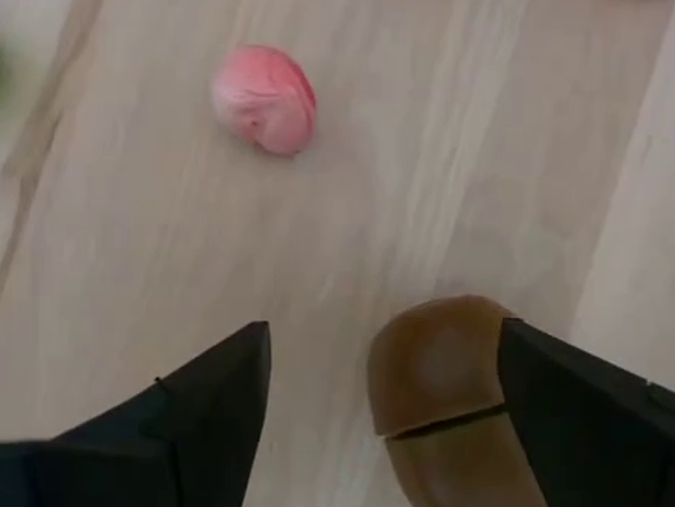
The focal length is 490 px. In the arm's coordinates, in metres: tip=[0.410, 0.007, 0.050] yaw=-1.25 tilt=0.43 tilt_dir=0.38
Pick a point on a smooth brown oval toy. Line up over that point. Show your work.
Smooth brown oval toy: pixel (442, 421)
Spot straight below the gripper: (368, 324)
Error right in the image ~ 0.017 m
Error up in the image ~ -0.022 m
Image right, in the arm's axes = (cos(yaw), sin(yaw)) = (cos(-1.25), sin(-1.25)) = (0.315, -0.949)
Image up, in the arm's axes = (-sin(yaw), cos(yaw)) = (0.949, 0.315)
Move = error right * image right + error up * image up = 0.017 * (0.315, -0.949) + (-0.022) * (0.949, 0.315) = (-0.016, -0.023) m
Target = tip + move = (0.410, 0.007) + (-0.016, -0.023) = (0.394, -0.016) m
Length of the move = sqrt((-0.016)**2 + (-0.023)**2) = 0.028 m
Lined up before moving (within 0.02 m)? 0.028 >= 0.02, so no
